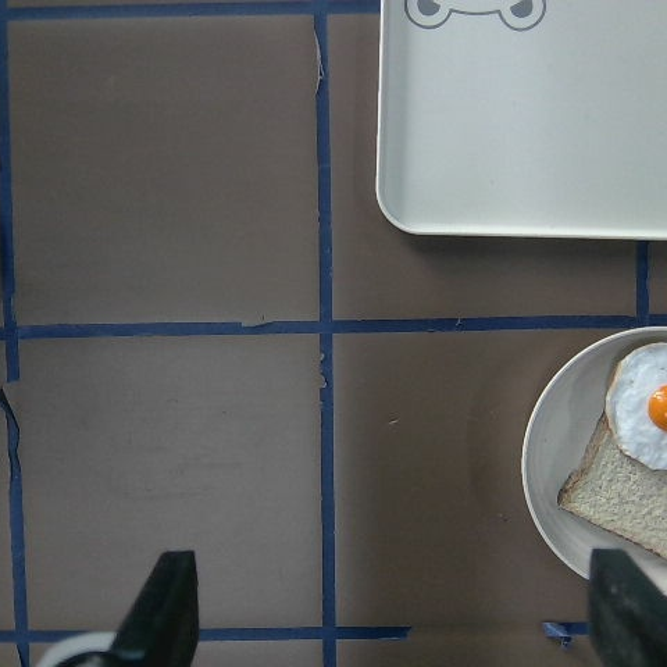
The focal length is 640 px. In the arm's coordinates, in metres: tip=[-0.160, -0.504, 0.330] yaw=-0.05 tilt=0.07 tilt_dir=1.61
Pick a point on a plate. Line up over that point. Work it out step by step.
Plate: pixel (570, 406)
Spot straight below the gripper: (356, 394)
Error right in the picture ≈ 0.162 m
Error up in the picture ≈ -0.010 m
Picture right, in the arm's axes = (cos(yaw), sin(yaw)) = (cos(-0.05), sin(-0.05)) = (0.999, -0.050)
Picture up, in the arm's axes = (-sin(yaw), cos(yaw)) = (0.050, 0.999)
Move = error right × picture right + error up × picture up = 0.162 × (0.999, -0.050) + (-0.010) × (0.050, 0.999) = (0.161, -0.018) m
New position = tip + move = (-0.160, -0.504) + (0.161, -0.018) = (0.001, -0.522) m
Length of the move = √(0.161² + (-0.018)²) = 0.162 m
Lined up before moving (within 0.02 m)? 0.162 ≥ 0.02, so no
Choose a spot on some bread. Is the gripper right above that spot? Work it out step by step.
Bread: pixel (662, 510)
Spot straight below the gripper: (356, 394)
Error right in the picture ≈ 0.227 m
Error up in the picture ≈ -0.087 m
Picture right, in the arm's axes = (cos(yaw), sin(yaw)) = (cos(-0.05), sin(-0.05)) = (0.999, -0.050)
Picture up, in the arm's axes = (-sin(yaw), cos(yaw)) = (0.050, 0.999)
Move = error right × picture right + error up × picture up = 0.227 × (0.999, -0.050) + (-0.087) × (0.050, 0.999) = (0.222, -0.098) m
New position = tip + move = (-0.160, -0.504) + (0.222, -0.098) = (0.062, -0.602) m
Length of the move = √(0.222² + (-0.098)²) = 0.243 m
Lined up (within 0.02 m)? 0.243 ≥ 0.02, so no
